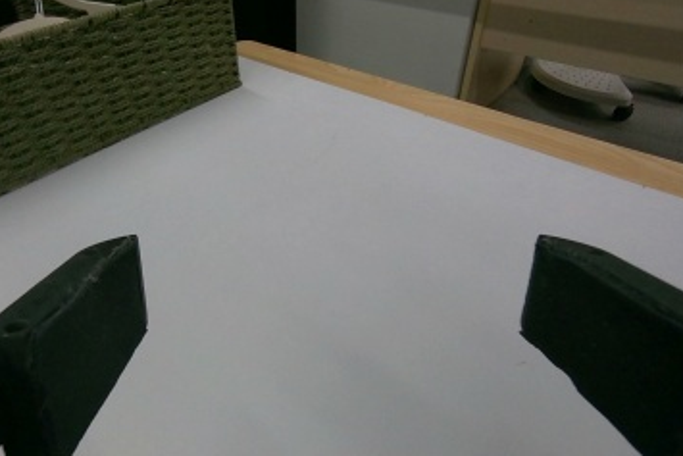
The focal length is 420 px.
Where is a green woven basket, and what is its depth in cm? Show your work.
Location: (6, 106)
Opposite edges: (23, 36), (78, 157)
Size in pixels = √((78 − 23)² + (157 − 36)²) = 133 px
Physical size ≈ 11.2 cm
Distance = focal length × physical size / size in pixels = 420 × 11.2 / 133 = 35.4 cm
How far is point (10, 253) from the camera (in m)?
0.322
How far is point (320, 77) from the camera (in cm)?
57.3
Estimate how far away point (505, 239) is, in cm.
30.3
